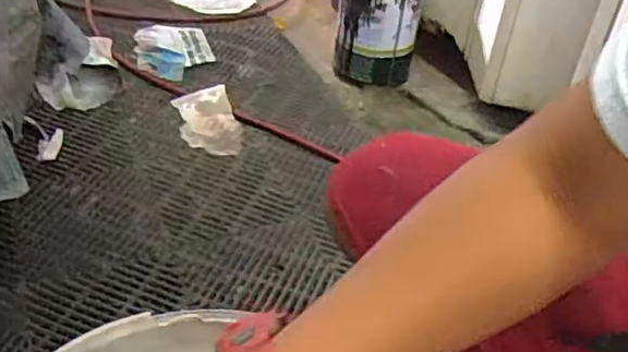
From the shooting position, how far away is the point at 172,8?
154.4 centimetres

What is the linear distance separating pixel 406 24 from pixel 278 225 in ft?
1.721

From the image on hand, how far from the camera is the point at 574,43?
1162 millimetres

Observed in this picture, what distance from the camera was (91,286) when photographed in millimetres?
914

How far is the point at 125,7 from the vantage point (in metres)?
1.523

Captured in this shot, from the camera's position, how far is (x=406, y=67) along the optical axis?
1388mm

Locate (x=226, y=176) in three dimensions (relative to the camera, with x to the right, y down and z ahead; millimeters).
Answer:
(-141, 0, 1097)

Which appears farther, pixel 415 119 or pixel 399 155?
pixel 415 119

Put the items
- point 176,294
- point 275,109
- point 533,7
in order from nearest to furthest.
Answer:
point 176,294
point 533,7
point 275,109

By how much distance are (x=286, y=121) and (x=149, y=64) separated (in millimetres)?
310

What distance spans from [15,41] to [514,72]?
80.6 centimetres

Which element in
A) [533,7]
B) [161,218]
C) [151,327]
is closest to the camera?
[151,327]

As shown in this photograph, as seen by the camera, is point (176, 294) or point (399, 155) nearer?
point (399, 155)

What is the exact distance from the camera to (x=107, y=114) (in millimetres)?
1195

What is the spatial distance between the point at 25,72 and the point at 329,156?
0.530m

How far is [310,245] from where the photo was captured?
3.244 feet

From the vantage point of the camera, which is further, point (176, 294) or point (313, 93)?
point (313, 93)

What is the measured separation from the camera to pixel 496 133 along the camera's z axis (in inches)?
50.62

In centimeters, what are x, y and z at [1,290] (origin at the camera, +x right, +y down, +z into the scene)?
(-40.7, 14.9, 89.2)

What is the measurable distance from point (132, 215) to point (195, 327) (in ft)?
1.764

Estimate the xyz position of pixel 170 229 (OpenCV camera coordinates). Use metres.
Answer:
(-0.210, 0.078, 1.004)

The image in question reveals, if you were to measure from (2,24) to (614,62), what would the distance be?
637 millimetres

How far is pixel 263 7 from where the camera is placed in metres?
1.597
